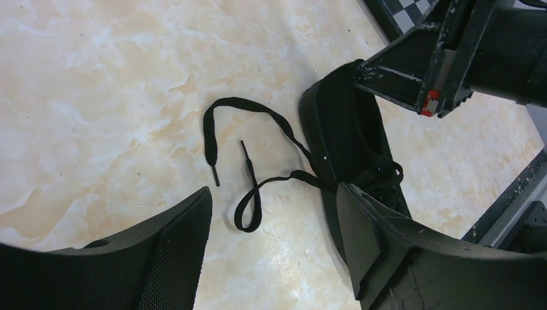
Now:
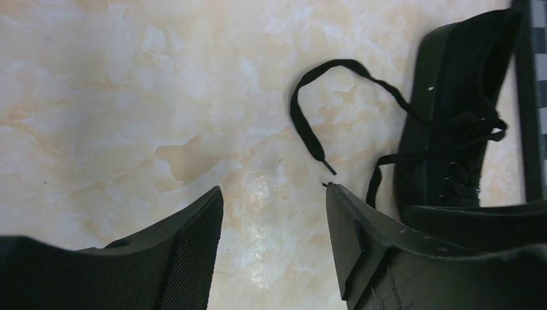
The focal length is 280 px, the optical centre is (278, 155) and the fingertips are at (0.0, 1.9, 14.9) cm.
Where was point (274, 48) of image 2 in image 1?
[84, 78]
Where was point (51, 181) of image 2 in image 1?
out of view
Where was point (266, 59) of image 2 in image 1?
[81, 91]
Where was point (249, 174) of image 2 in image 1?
[111, 199]
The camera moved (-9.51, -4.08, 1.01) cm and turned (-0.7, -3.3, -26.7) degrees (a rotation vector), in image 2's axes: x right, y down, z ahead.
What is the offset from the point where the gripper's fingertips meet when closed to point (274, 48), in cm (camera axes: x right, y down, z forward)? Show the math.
In image 1: (84, 78)
Lens distortion: small
Without the rotation = (84, 78) rotated by (0.7, 3.3, 26.7) degrees = (159, 4)
Shift in x = 159 − 274 = -115 px
Pixels from centre = 159 − 278 = -119 px
Depth = (focal length × move right − pixels from centre × move ahead) / shift = (280 × (-9.51) − (-119) × 1.01) / (-115) = (-2662.8 − (-120.19)) / (-115) = -2542.61 / (-115) = 22.1 cm
Right of the camera = (x − centre x) × depth / focal length = (274 − 278) × 22.1 / 280 = -0.3 cm
Down from the camera = (y − centre y) × depth / focal length = (48 − 155) × 22.1 / 280 = -8.4 cm
Offset = (right, down, depth) − fingertips = (-0.3, -8.4, 22.1) − (0.0, 1.9, 14.9) = (-0.3, -10.3, 7.2) cm
Would the fingertips close on that exact spot? no
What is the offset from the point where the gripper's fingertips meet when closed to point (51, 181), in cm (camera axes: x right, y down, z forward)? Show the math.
In image 1: out of view, so can't triangulate
Depth by eye ≈ 15.4 cm
Right of the camera ≈ -12.7 cm
Down from the camera ≈ 1.5 cm
Offset = (right, down, depth) − fingertips = (-12.7, 1.5, 15.4) − (0.0, 1.9, 14.9) = (-12.7, -0.4, 0.5) cm
Would the fingertips close on that exact spot? no
